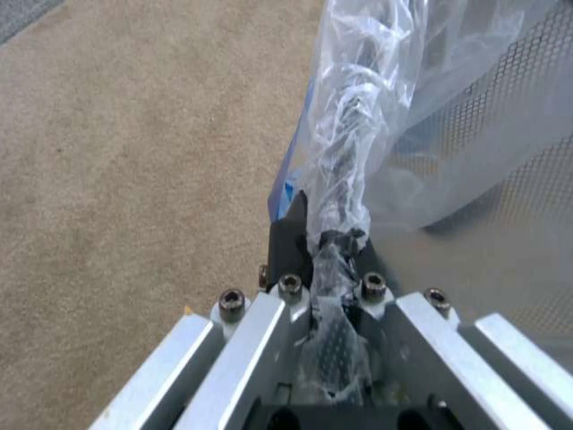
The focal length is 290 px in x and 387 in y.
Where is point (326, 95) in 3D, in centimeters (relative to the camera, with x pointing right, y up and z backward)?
(1.6, 3.9, -12.3)

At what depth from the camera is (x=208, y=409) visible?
0.200 ft

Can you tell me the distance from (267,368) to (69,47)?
691 mm

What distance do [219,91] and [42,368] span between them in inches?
17.77

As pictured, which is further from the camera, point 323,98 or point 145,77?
point 145,77

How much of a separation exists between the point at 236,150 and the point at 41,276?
33.0 cm

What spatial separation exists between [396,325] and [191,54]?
0.661 metres

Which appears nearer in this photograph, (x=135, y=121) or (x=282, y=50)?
(x=135, y=121)

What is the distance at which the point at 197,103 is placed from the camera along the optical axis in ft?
1.897

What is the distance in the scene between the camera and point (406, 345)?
0.083 meters

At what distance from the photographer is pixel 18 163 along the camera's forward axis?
44.0cm

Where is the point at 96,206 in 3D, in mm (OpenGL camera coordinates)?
(-298, 13, -447)

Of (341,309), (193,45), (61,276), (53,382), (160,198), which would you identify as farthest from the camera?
(193,45)

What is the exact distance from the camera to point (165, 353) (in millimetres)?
75

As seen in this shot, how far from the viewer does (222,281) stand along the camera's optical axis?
45.1 cm

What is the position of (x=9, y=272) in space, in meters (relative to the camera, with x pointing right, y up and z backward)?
(-0.371, -0.055, -0.379)

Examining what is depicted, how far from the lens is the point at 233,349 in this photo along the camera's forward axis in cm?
7.4

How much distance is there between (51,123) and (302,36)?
565mm

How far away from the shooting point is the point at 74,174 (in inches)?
17.99

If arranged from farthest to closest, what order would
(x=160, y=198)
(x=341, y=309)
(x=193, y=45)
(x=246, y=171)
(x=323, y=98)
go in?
(x=193, y=45) → (x=246, y=171) → (x=160, y=198) → (x=323, y=98) → (x=341, y=309)

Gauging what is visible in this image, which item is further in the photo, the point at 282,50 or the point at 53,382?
the point at 282,50

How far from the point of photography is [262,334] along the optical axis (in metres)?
0.078

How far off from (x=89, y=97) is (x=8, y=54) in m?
0.153
